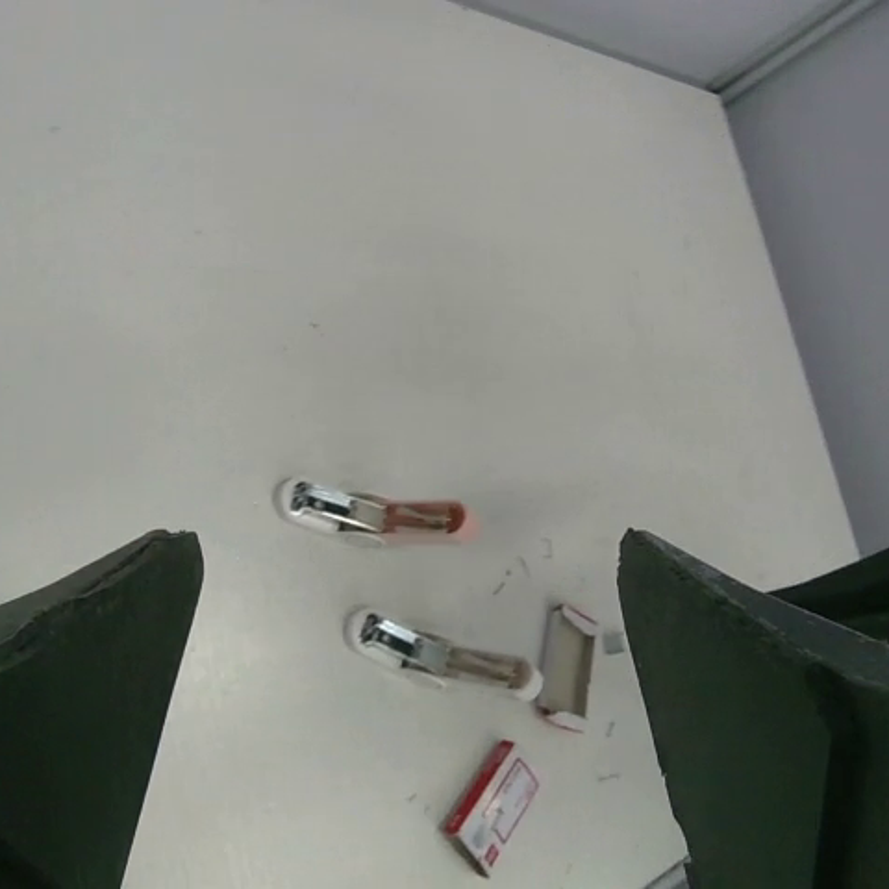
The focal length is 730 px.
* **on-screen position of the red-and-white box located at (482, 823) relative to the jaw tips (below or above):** below
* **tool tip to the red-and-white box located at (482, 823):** 0.337m
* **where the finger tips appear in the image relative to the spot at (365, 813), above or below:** above
